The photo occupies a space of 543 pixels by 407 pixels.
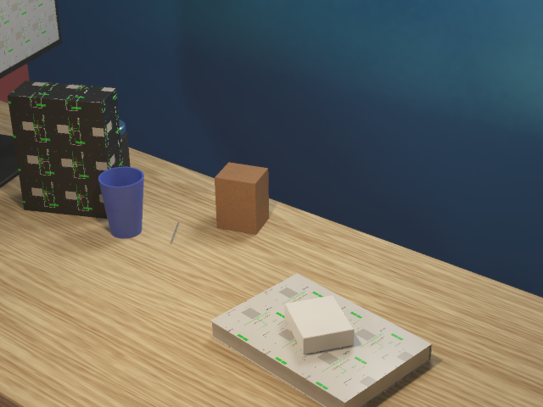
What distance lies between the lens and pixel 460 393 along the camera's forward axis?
131.9cm

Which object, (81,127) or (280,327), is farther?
(81,127)

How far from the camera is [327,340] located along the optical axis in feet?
4.437

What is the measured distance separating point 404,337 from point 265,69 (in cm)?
88.8

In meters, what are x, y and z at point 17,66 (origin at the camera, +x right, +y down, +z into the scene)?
(-0.476, -0.257, 1.955)

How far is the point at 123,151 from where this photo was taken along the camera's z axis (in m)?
1.846

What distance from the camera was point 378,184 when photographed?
205.0cm

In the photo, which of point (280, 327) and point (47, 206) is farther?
point (47, 206)

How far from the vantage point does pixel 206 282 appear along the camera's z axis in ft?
5.108

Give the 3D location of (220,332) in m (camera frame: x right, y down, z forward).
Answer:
(-0.070, 0.176, 1.419)

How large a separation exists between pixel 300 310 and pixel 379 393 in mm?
157

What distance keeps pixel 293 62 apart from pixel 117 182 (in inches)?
21.27

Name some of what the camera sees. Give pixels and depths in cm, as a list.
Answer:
- book [325, 370]: 132.3 cm

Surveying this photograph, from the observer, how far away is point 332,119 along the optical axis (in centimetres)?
206.3

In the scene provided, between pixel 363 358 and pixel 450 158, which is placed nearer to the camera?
pixel 363 358

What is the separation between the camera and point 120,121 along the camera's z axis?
1.851 meters

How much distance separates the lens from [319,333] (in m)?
1.349

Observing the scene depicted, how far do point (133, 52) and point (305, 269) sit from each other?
962 millimetres
